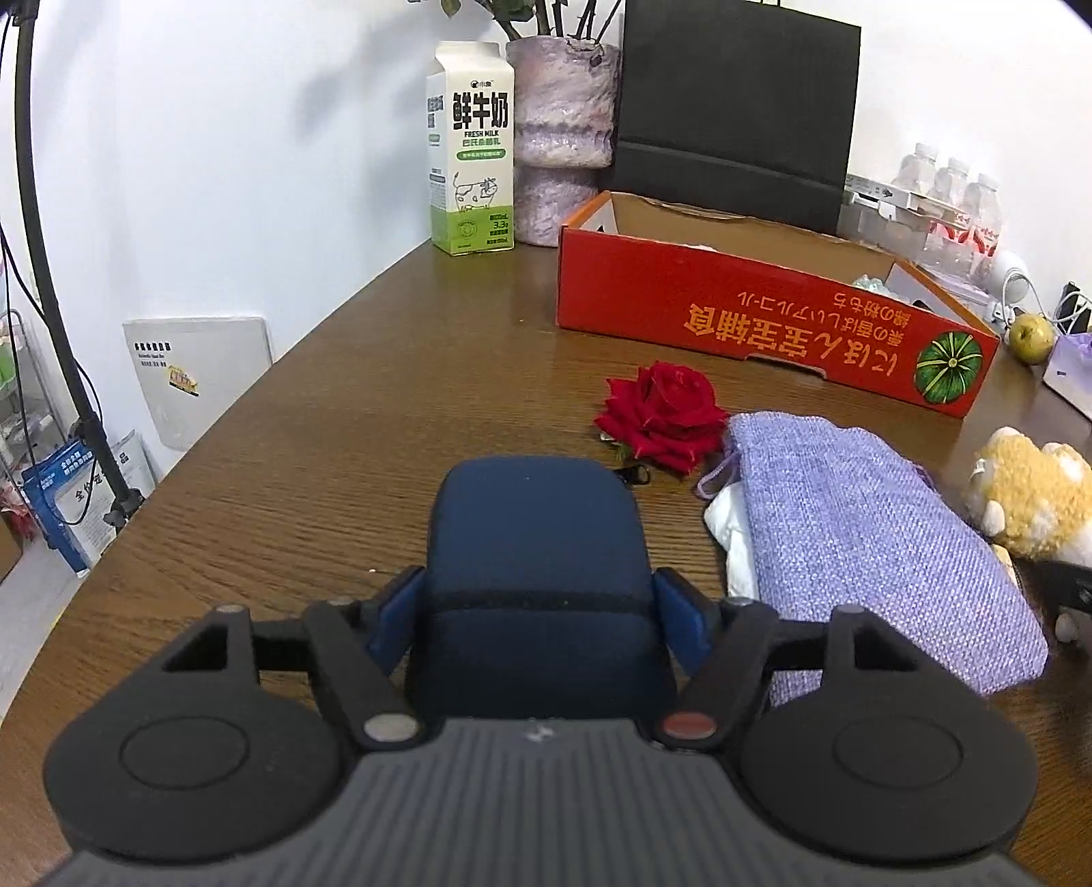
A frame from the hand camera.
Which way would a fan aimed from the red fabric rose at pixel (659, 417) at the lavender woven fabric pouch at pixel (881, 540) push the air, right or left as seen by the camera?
Right.
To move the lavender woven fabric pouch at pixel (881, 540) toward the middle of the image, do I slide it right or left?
Left.
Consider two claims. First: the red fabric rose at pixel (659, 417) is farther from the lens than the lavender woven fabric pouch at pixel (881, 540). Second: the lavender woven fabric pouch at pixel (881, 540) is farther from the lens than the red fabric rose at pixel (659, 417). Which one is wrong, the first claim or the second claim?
The second claim.
